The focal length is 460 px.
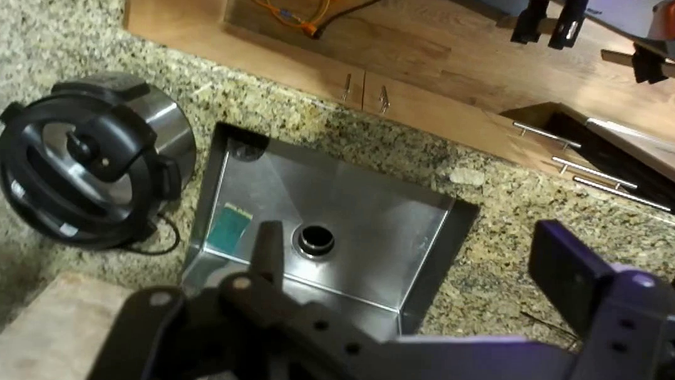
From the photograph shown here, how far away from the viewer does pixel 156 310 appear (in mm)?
101

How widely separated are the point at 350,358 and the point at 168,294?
0.049 meters

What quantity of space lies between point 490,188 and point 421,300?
32.7 centimetres

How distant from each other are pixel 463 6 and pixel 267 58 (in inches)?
32.53

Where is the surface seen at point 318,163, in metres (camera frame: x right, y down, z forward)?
(-0.043, -0.060, 1.018)

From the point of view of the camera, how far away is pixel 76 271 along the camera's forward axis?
999 millimetres

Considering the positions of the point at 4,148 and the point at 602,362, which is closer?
the point at 602,362

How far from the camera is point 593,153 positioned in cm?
128.4

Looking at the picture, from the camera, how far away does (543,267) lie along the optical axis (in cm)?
15.5

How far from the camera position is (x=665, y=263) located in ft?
2.924

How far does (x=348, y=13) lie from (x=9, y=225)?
115.7 cm

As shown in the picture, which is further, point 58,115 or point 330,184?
point 330,184

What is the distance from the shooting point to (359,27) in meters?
1.566

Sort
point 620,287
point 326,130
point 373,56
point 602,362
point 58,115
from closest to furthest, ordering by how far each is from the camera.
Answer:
point 602,362, point 620,287, point 58,115, point 326,130, point 373,56

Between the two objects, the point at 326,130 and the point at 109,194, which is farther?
the point at 326,130

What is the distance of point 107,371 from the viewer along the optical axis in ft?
0.274

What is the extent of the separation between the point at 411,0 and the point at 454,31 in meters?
0.179

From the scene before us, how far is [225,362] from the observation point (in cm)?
11.5

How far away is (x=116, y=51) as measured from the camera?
798mm

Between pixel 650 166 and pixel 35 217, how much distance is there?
49.29 inches

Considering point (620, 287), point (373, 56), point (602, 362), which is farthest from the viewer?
point (373, 56)

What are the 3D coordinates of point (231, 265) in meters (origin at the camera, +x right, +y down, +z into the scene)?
(-0.260, 0.184, 1.116)

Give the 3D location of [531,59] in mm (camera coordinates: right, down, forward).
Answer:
(657, -445, 1586)
